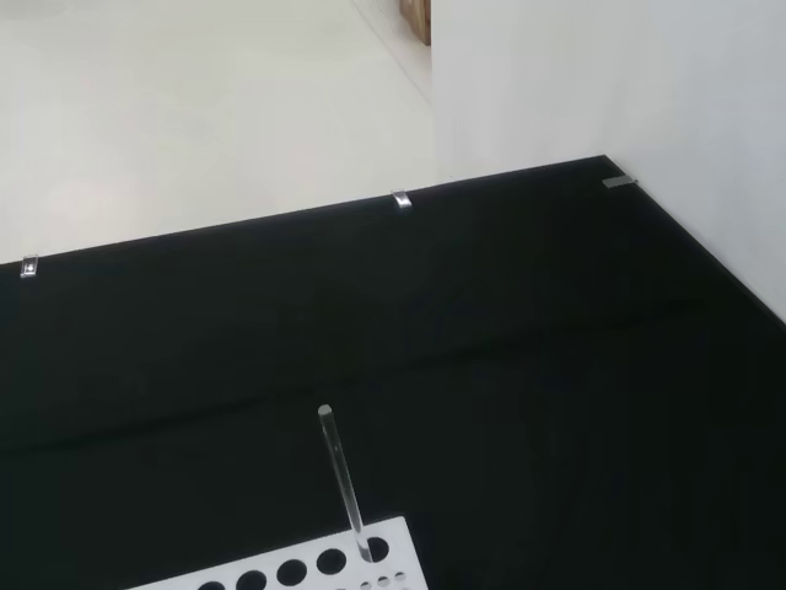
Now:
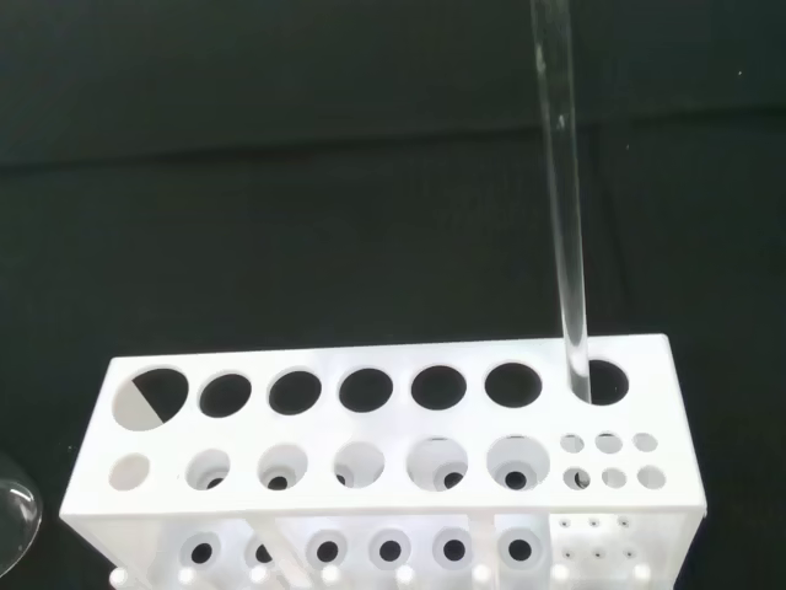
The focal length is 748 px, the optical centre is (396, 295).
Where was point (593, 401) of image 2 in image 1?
[373, 560]
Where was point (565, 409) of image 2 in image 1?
[360, 569]
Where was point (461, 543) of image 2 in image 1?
out of view
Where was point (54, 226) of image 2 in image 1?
out of view
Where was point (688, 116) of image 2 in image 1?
[404, 364]
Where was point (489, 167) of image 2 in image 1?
[290, 415]
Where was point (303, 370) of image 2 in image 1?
[212, 580]
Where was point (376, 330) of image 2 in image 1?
[236, 542]
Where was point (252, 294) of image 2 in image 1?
[144, 535]
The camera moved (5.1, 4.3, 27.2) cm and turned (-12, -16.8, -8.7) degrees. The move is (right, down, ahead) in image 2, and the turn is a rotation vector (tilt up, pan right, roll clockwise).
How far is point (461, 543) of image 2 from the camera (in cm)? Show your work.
Match in image 1: out of view, so can't triangulate
Depth by eye ≈ 33.3 cm
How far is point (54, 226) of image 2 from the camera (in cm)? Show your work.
Match in image 1: out of view, so can't triangulate
Depth by eye ≈ 50.1 cm
